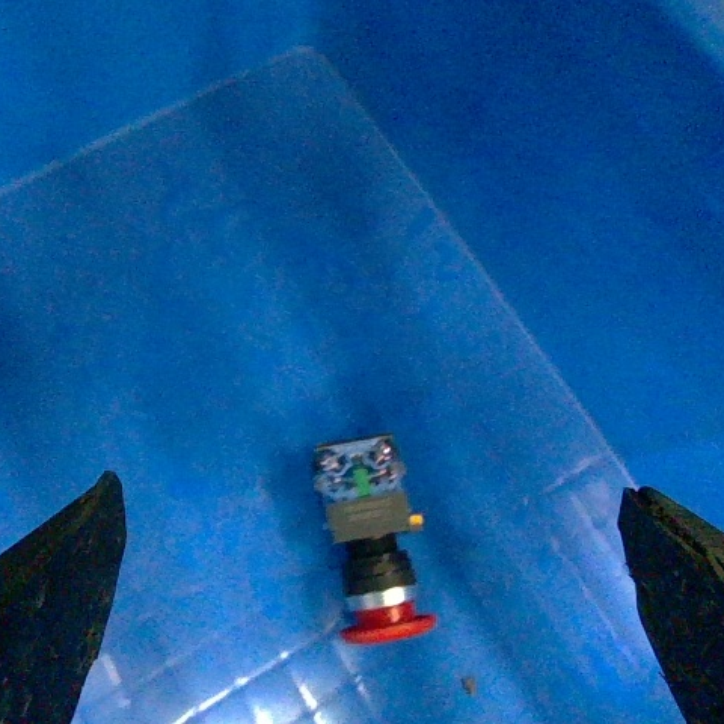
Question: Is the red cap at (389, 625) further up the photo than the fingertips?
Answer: No.

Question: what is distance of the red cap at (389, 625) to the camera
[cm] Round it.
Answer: About 22 cm.

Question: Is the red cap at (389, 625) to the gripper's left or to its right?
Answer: Right.

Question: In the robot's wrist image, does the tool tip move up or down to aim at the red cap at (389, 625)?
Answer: Down.

